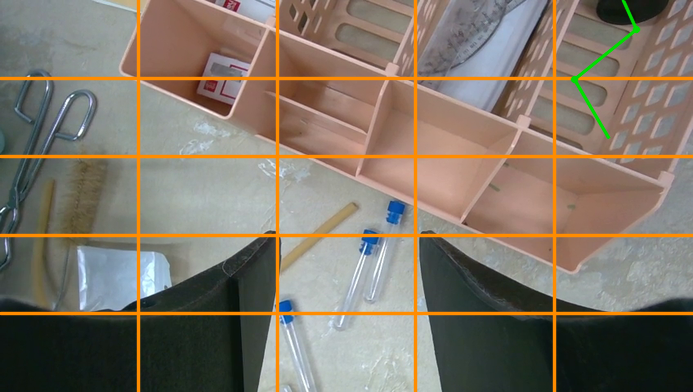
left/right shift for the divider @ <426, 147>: right: 5.6 centimetres
